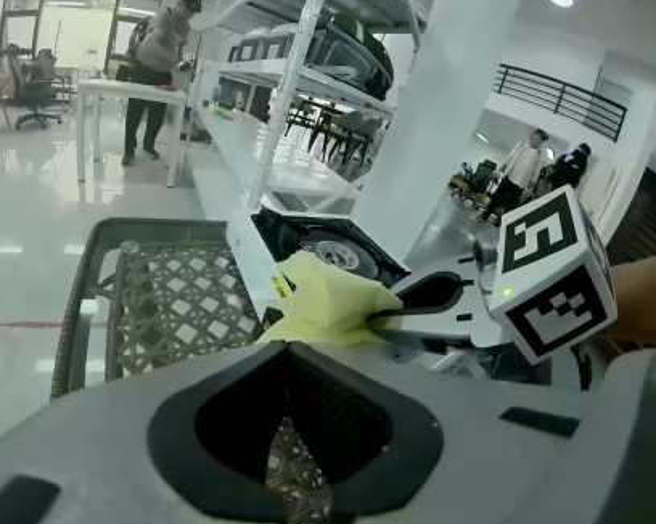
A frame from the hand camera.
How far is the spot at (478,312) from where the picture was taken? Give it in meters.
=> Roughly 0.174 metres from the viewpoint.
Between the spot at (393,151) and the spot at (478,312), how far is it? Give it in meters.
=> Around 0.832 metres, point to point.
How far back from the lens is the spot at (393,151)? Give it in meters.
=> 0.859 metres.
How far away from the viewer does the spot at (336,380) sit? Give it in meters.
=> Roughly 0.078 metres.
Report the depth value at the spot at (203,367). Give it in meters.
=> Its depth is about 0.076 metres.
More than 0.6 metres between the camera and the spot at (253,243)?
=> No.
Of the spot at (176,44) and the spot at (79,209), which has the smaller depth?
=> The spot at (79,209).
